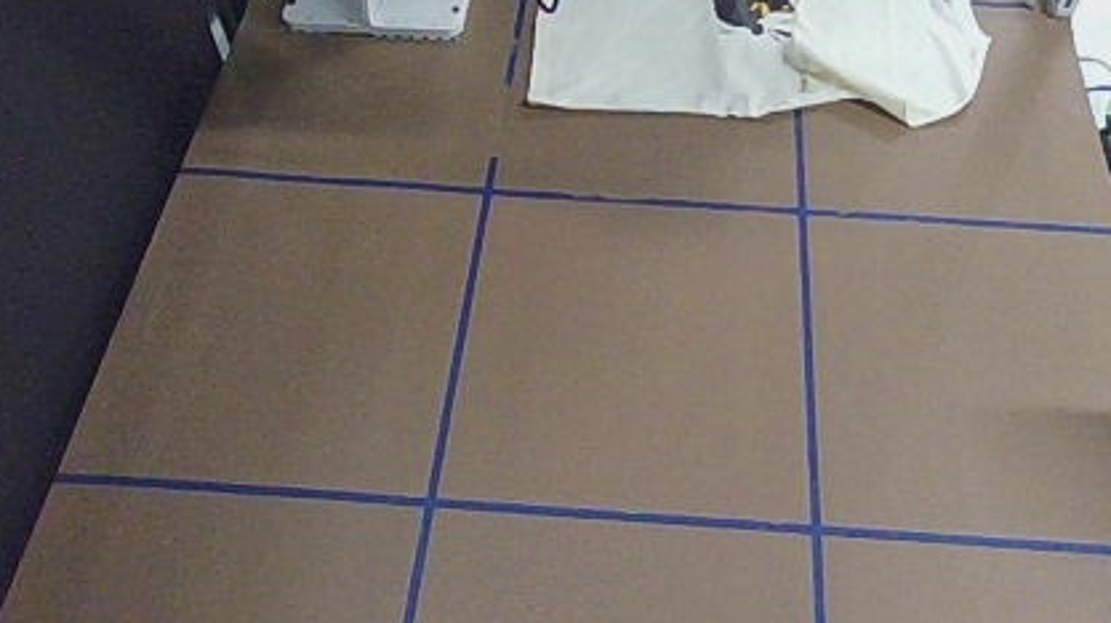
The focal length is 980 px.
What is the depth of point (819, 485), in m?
1.033
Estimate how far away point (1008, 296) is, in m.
1.167
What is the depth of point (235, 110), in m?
1.328
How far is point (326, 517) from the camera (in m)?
1.008
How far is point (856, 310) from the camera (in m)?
1.155
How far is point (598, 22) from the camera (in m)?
1.422
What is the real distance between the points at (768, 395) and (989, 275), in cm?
32.3
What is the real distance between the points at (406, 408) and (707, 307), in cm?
36.1
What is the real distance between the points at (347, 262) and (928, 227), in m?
0.714
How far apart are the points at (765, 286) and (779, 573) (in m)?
0.335
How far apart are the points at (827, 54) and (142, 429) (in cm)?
98.3
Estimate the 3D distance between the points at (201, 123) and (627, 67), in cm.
58.1
